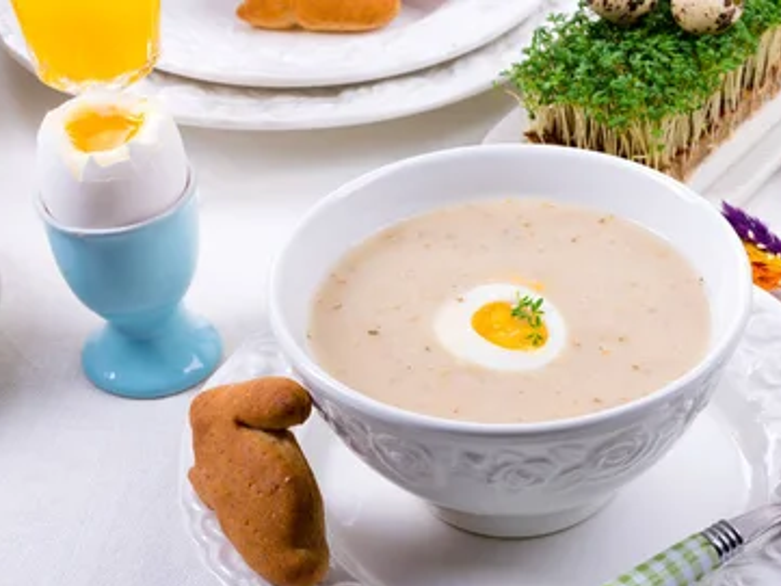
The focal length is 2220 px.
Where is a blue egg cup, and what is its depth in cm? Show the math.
Location: (139, 301)
Opposite edges: (120, 228), (165, 396)
Size in pixels = √((165 − 120)² + (396 − 228)²) = 174 px
True size ≈ 5.4 cm
Depth = focal length × true size / size in pixels = 2220 × 5.4 / 174 = 68.9 cm
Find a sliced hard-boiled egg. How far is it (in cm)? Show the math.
Location: (109, 161)
Opposite edges: (37, 165), (184, 158)
Size in pixels = √((184 − 37)² + (165 − 158)²) = 147 px
True size ≈ 4.4 cm
Depth = focal length × true size / size in pixels = 2220 × 4.4 / 147 = 66.4 cm
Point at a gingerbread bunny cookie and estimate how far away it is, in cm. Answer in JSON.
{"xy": [260, 478], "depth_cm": 59.4}
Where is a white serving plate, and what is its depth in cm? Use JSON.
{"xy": [518, 584], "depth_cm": 60.5}
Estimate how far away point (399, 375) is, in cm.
60.3
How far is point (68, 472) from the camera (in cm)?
67.3
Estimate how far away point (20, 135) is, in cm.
81.8
